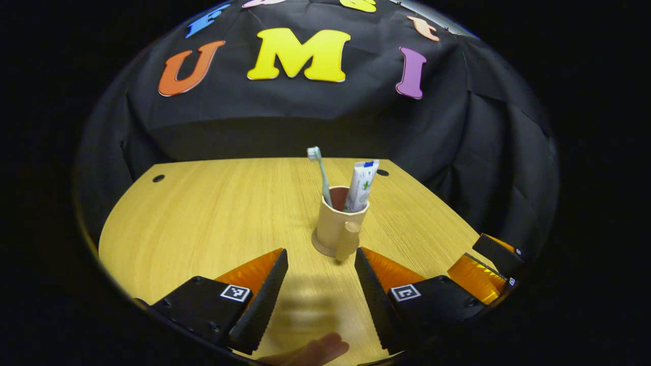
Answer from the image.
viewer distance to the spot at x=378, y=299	67 mm
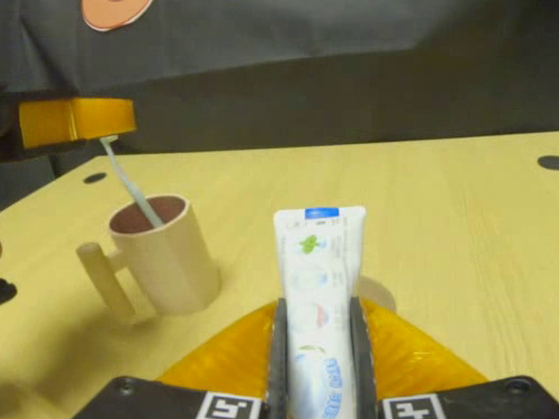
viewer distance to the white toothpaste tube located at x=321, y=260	151 mm
